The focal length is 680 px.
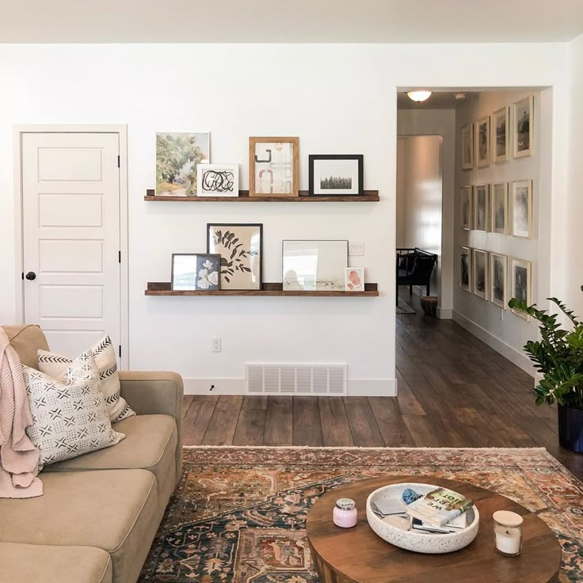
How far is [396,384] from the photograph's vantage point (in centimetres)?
519

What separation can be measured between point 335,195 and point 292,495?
2431 mm

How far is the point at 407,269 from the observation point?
9484 millimetres

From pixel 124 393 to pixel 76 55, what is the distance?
2.97m

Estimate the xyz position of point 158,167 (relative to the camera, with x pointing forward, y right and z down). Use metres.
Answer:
(5.04, -0.99, -0.92)

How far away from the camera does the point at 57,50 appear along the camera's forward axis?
500 cm

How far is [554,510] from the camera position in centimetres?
313

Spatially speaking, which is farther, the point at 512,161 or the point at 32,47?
the point at 512,161

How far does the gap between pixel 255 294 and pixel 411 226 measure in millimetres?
7267

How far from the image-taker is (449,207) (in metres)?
8.73

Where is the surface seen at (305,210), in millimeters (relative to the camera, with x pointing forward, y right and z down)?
(5082, 103, -605)

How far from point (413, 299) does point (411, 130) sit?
302cm

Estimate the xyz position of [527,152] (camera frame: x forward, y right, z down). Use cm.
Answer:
(573, 198, -117)

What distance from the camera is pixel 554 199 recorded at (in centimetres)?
508

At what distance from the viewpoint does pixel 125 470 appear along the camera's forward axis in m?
2.53

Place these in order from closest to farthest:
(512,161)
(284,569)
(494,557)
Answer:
(494,557) → (284,569) → (512,161)

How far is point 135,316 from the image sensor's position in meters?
5.18

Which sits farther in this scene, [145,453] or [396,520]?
[145,453]

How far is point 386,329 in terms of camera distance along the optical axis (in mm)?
5160

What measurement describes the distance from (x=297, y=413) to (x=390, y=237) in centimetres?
148

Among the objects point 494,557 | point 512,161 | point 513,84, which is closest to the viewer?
point 494,557

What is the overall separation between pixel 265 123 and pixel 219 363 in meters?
1.84

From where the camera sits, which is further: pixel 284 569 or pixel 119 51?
pixel 119 51
